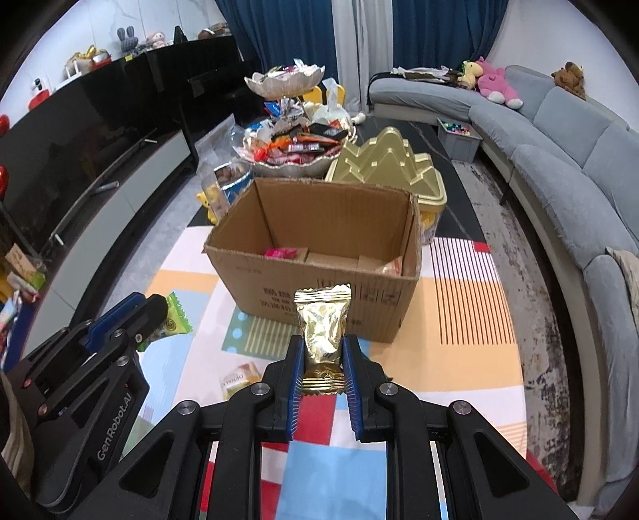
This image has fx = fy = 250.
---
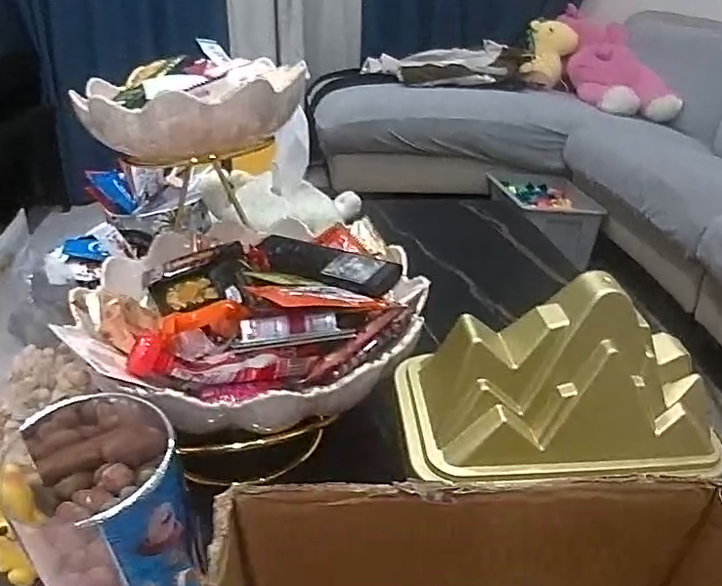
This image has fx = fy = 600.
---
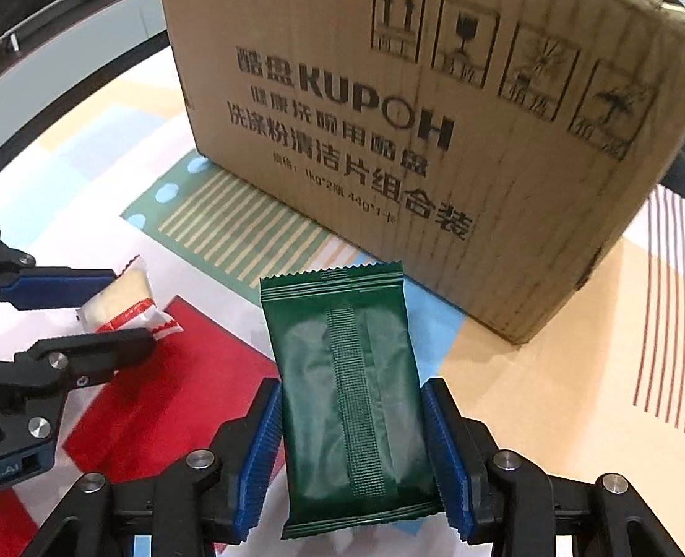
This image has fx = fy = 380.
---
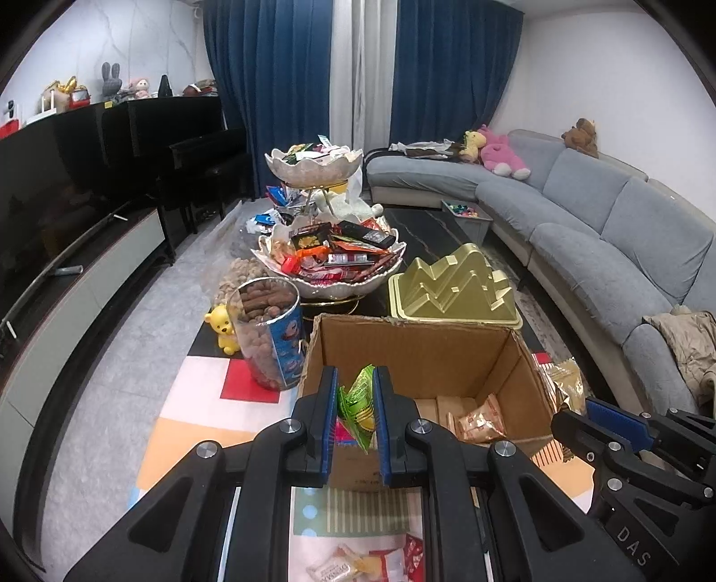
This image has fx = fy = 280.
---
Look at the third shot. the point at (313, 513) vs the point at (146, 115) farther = the point at (146, 115)
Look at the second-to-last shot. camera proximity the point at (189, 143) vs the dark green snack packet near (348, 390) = the dark green snack packet near (348, 390)
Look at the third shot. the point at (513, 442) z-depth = 14 cm
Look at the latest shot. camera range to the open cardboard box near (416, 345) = 31 cm
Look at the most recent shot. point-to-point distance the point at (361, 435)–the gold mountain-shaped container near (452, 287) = 28 cm
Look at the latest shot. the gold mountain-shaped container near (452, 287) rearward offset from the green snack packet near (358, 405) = 23 cm
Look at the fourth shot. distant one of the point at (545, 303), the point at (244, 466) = the point at (545, 303)
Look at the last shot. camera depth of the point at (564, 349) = 95 cm
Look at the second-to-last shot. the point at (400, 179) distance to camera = 14 cm
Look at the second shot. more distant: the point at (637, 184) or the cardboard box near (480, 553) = the point at (637, 184)
